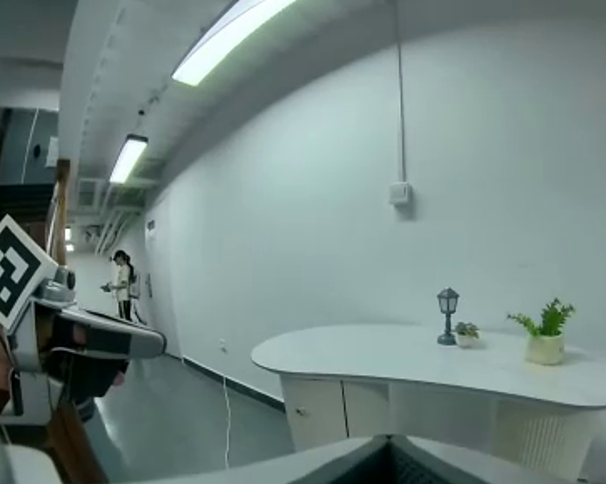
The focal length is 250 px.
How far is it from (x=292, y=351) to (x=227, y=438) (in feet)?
3.81

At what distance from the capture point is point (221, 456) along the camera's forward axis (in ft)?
4.03

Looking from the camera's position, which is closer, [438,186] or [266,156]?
[438,186]

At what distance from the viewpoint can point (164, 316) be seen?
3.37 metres

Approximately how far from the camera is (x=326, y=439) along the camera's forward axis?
67.2 centimetres

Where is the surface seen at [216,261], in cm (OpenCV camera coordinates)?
(-75.0, 14.5, 227.5)

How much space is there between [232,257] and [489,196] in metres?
1.80

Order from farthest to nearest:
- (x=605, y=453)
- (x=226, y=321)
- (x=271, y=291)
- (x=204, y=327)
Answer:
(x=204, y=327)
(x=226, y=321)
(x=271, y=291)
(x=605, y=453)

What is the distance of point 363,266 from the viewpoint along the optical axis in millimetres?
1228

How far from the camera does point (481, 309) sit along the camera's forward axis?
31.63 inches

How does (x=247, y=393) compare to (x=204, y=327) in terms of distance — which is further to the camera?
(x=204, y=327)

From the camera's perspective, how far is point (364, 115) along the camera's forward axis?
131.3 cm

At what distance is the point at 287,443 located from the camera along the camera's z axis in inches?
50.40

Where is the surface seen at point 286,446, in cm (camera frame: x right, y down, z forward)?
(-18.6, 120.1, 125.2)

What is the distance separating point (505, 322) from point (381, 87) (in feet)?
4.27

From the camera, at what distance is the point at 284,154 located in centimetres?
171.9

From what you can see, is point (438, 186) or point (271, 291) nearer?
point (438, 186)

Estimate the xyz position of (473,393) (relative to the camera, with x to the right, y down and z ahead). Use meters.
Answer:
(0.361, 0.324, 0.396)

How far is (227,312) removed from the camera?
6.983ft

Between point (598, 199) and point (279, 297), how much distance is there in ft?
5.67

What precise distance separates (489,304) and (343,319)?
29.58 inches

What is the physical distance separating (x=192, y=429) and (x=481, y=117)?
2.53 metres

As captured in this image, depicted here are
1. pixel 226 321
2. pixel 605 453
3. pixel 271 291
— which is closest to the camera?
pixel 605 453
